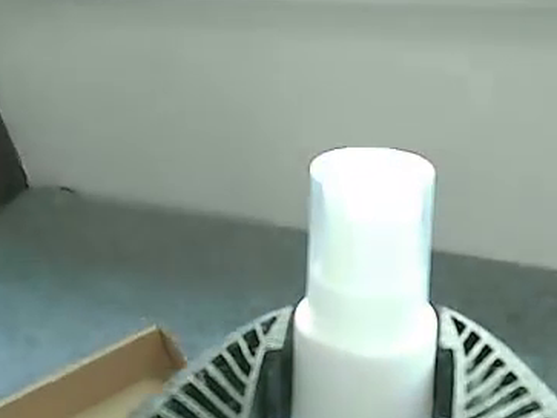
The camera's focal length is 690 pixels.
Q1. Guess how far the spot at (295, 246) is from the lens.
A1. That's 26.2 inches.

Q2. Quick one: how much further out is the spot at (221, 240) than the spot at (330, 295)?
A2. It's 23.0 inches deeper.

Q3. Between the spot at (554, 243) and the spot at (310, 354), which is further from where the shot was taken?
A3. That's the spot at (554, 243).

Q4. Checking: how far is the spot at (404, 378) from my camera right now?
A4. Depth: 4.6 inches.

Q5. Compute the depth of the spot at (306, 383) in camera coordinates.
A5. About 4.7 inches from the camera.

